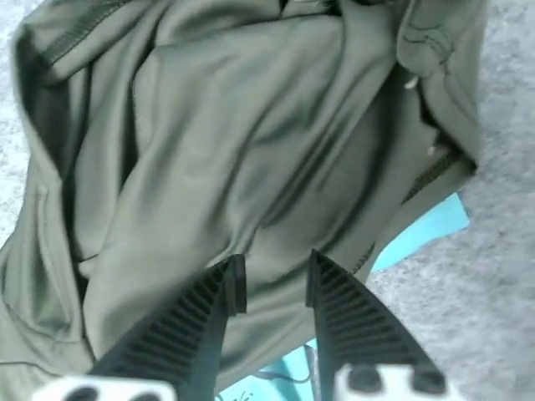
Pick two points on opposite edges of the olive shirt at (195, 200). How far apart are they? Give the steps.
Physical span ~ 18.6 cm
Opposite edges: (23, 200), (440, 200)
Span in the image = 440 - 23 = 417 px
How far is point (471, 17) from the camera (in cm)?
13.5
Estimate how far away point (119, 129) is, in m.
0.134
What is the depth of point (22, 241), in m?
0.166
